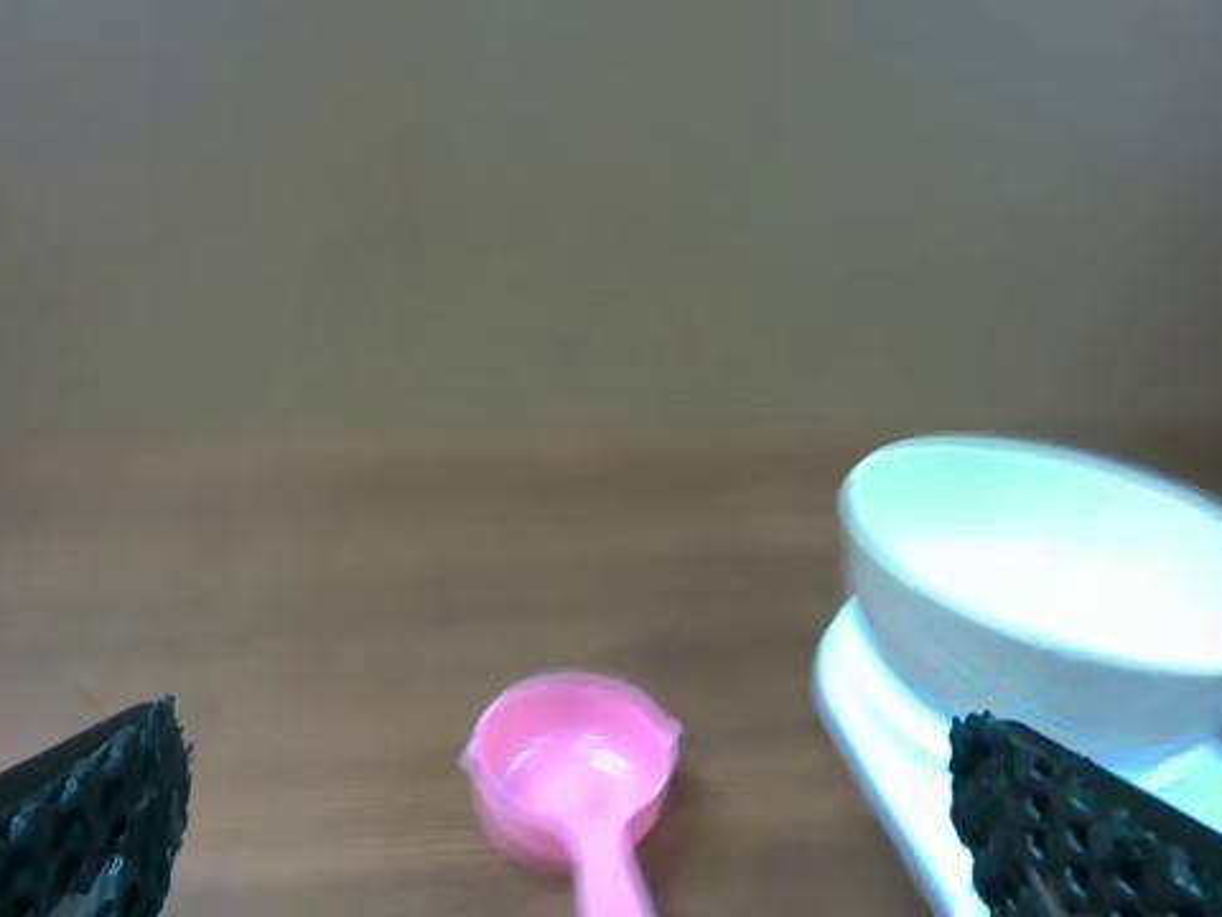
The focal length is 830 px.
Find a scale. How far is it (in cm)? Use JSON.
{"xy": [889, 734], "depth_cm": 32.5}
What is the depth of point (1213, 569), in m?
0.342
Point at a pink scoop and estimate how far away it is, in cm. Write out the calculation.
Location: (574, 742)
Opposite edges: (553, 867), (583, 673)
Apparent size = sqrt((583 - 553)^2 + (867 - 673)^2) = 196 px
Real size ≈ 7.5 cm
Depth = focal length * real size / apparent size = 830 * 7.5 / 196 = 31.8 cm
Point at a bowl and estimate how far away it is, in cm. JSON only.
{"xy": [1088, 607], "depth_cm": 38.0}
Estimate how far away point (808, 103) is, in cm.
56.7
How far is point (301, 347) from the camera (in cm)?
58.0
